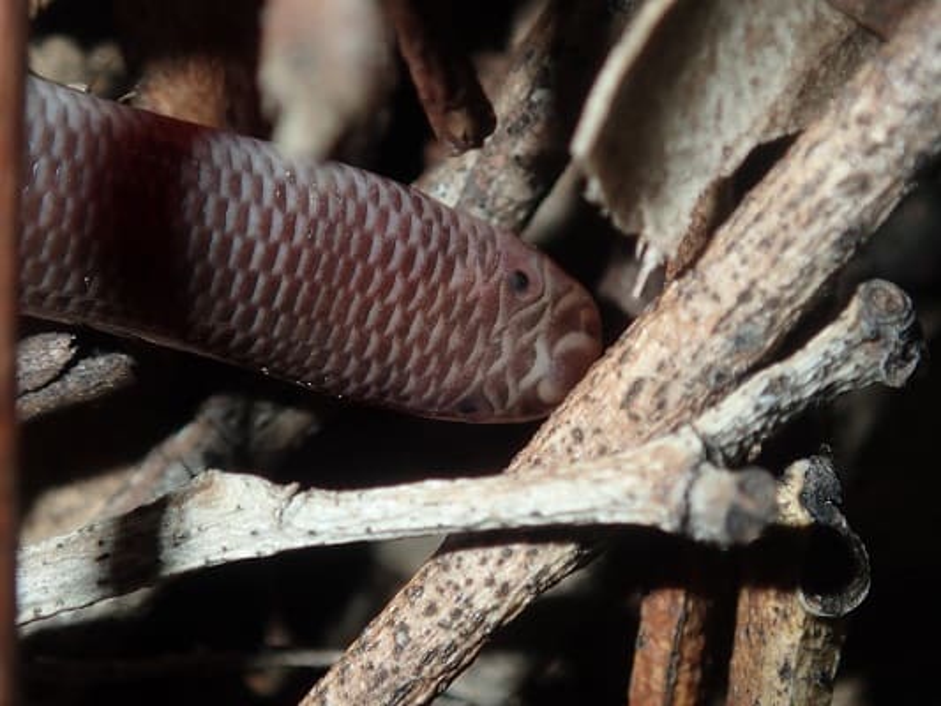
**So how far away from us is the dry stick @ (514, 500) in this picture?**
7.8 cm

